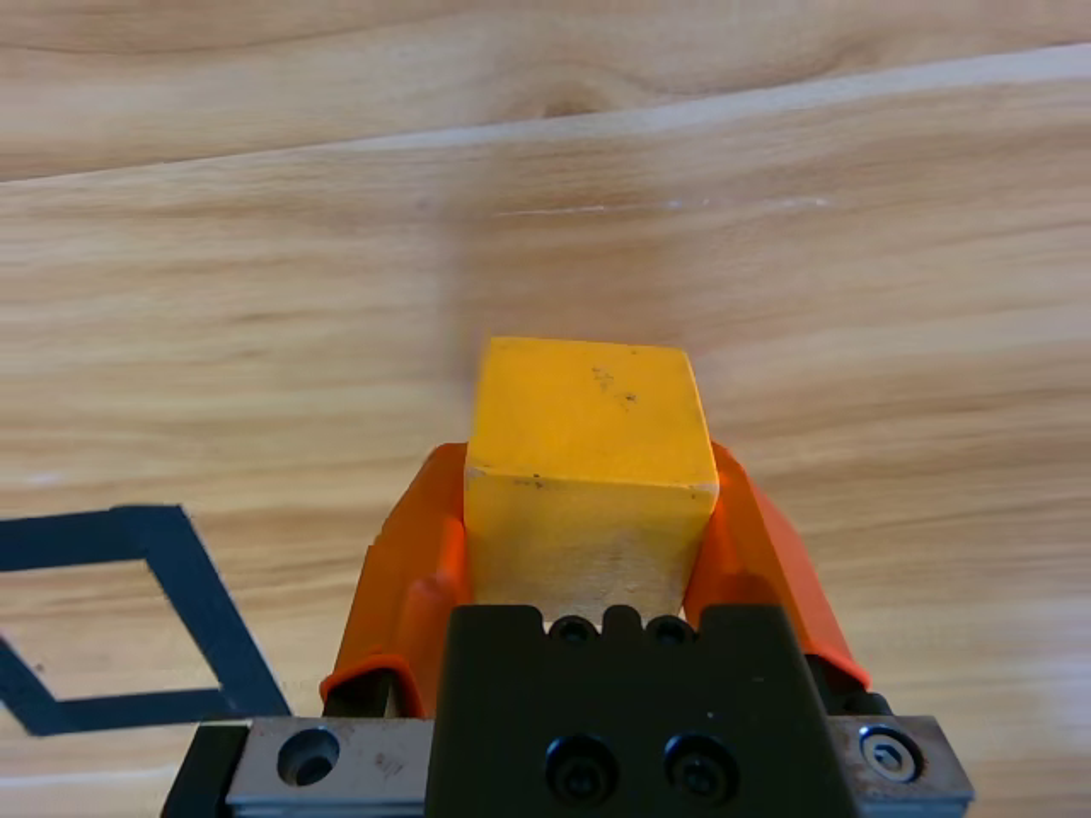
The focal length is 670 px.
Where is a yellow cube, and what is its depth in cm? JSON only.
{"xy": [592, 486], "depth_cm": 11.1}
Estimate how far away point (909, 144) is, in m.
0.132
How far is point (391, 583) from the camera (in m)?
0.101
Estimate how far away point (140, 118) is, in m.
0.129
